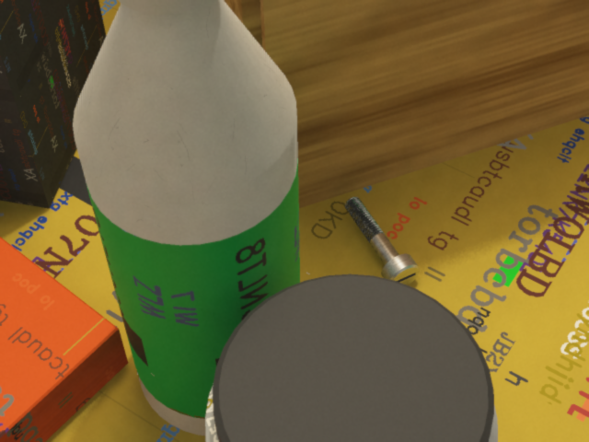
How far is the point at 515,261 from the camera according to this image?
18.26 inches

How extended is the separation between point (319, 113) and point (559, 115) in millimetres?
135

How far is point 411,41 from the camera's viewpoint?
0.426 metres

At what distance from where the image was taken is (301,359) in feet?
1.016

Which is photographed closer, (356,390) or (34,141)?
(356,390)

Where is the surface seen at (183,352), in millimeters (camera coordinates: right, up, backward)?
(-38, -45, -364)

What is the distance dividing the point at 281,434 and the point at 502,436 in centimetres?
14.7

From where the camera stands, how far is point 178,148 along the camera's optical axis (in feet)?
0.948

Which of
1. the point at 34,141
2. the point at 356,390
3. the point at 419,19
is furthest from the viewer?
the point at 34,141

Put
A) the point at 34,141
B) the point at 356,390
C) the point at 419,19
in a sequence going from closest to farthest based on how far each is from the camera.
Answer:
the point at 356,390, the point at 419,19, the point at 34,141

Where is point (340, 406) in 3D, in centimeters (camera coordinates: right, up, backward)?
(1.3, -5.3, -30.0)

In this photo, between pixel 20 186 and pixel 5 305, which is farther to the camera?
pixel 20 186

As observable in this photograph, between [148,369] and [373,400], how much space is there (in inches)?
4.61

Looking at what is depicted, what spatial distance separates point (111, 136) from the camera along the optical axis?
294 mm

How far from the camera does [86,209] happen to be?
485mm

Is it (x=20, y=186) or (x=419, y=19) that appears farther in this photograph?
(x=20, y=186)

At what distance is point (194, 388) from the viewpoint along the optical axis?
1.259 ft

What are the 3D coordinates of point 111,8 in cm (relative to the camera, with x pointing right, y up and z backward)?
(-9.9, 11.4, -56.8)

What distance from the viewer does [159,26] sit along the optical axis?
0.272 metres

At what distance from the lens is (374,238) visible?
0.459 meters

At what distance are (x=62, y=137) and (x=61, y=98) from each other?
0.019 meters

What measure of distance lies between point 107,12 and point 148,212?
0.957 ft

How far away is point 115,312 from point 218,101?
0.187m
